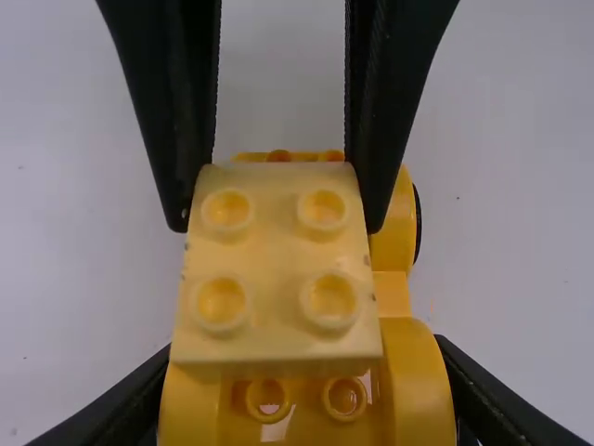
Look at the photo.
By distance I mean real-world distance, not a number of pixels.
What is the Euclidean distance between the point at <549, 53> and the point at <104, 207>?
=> The distance separating the point at <549, 53> and the point at <104, 207> is roughly 21.3 centimetres.
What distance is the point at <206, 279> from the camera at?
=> Relative to the camera, the point at <206, 279> sits at a depth of 6.0 centimetres.
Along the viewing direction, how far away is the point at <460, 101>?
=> The depth of the point at <460, 101> is 15.8 centimetres.
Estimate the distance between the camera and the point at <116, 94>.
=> The point at <116, 94> sits 15.4 centimetres from the camera.
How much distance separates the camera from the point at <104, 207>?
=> The camera is separated from the point at <104, 207> by 12.6 centimetres.
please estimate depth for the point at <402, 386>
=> From the lens, the point at <402, 386> is about 6.6 centimetres away.
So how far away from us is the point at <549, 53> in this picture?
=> Seen from the camera, the point at <549, 53> lies at a depth of 17.7 centimetres.
